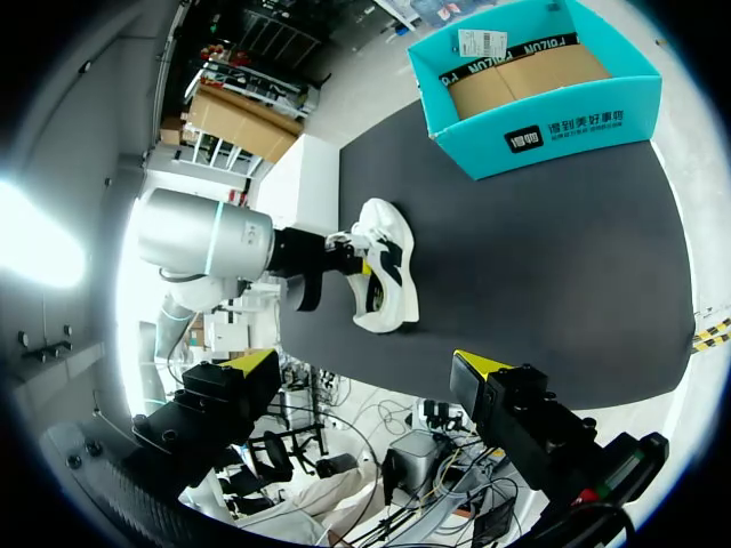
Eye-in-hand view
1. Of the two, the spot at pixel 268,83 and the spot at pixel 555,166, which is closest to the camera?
spot at pixel 555,166
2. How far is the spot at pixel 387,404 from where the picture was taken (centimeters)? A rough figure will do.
141
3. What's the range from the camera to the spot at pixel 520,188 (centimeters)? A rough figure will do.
33
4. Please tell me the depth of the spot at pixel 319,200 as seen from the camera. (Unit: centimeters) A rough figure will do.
65
